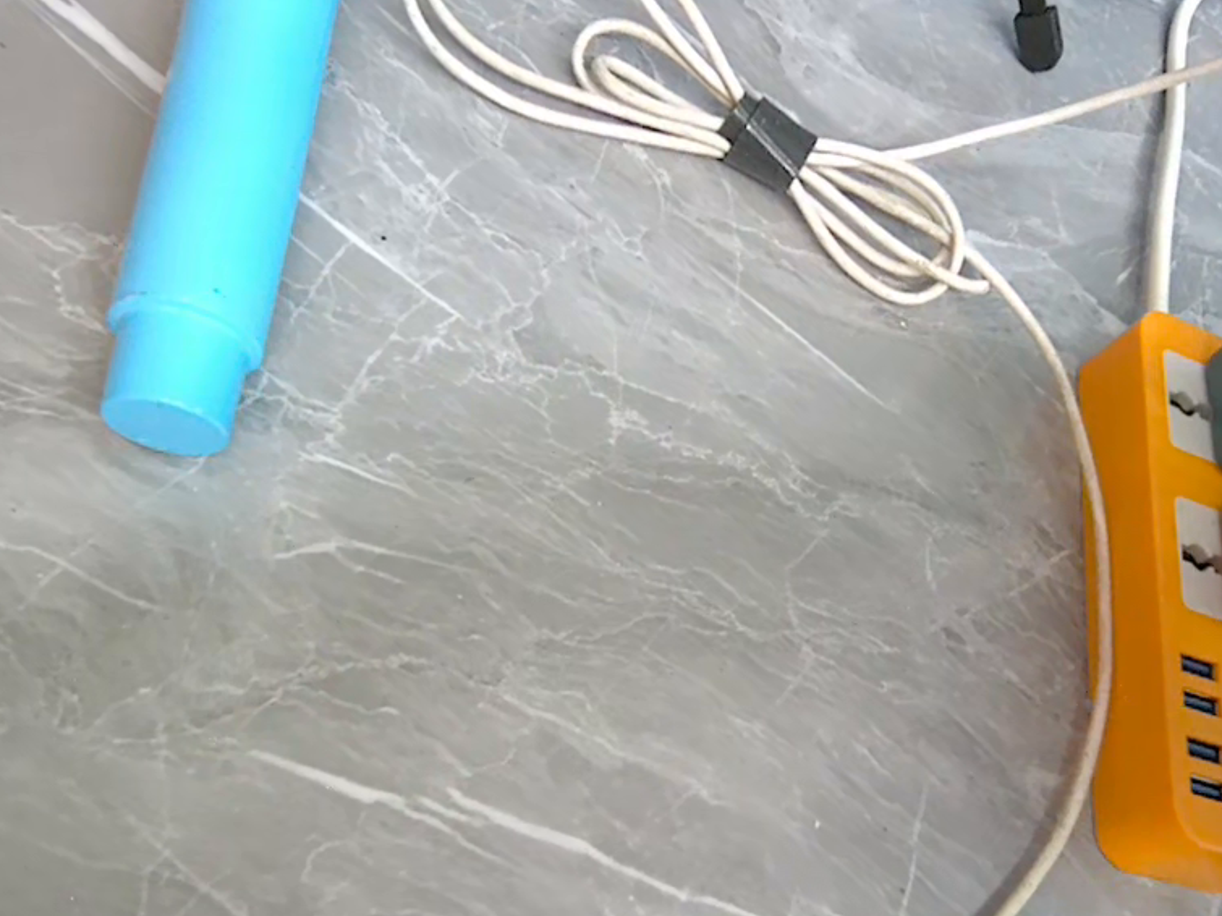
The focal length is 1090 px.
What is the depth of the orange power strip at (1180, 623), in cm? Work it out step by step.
Physical size ≈ 15.8 cm
Opposite edges: (1139, 320), (1217, 891)
Size in the image = √((1217 - 1139)² + (891 - 320)²) = 576 px
Depth = focal length × physical size / size in the image = 1090 × 15.8 / 576 = 29.9 cm
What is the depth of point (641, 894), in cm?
24.5
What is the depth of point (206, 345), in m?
0.228
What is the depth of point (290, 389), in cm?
25.9
